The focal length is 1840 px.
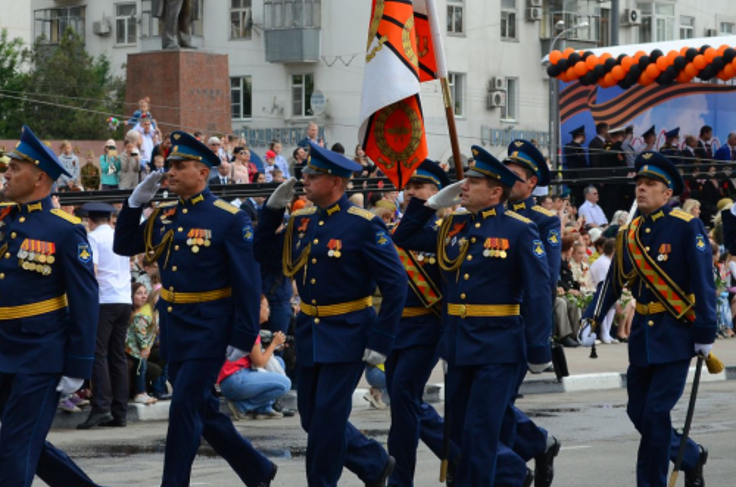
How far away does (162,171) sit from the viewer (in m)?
9.81

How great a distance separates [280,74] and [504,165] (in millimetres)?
48450

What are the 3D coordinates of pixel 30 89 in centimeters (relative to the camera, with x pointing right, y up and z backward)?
(-1089, 498, -5870)

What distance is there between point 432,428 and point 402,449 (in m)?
0.31

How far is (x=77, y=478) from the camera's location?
342 inches

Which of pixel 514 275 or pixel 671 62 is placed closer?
pixel 514 275

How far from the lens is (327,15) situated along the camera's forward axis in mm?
56489

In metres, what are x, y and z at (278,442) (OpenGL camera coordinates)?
(-0.69, -1.53, -14.20)

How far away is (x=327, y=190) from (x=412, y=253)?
1327 mm

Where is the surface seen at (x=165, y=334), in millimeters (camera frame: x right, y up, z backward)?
(-1090, -492, -9874)

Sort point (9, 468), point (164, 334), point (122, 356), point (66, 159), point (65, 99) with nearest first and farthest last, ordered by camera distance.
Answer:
point (9, 468)
point (164, 334)
point (122, 356)
point (66, 159)
point (65, 99)

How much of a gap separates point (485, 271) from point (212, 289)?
4.78 feet

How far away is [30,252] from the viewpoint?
8.58m

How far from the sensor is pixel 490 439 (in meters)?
9.21

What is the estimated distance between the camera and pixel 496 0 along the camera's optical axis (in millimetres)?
57706

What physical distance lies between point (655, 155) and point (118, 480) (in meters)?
4.05

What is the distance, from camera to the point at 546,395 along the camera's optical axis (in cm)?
1932

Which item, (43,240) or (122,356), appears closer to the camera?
(43,240)

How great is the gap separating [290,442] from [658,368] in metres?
4.63

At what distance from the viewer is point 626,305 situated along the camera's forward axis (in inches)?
971

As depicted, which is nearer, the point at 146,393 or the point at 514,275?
the point at 514,275

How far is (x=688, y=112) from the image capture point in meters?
34.9

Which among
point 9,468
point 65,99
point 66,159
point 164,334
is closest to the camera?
point 9,468
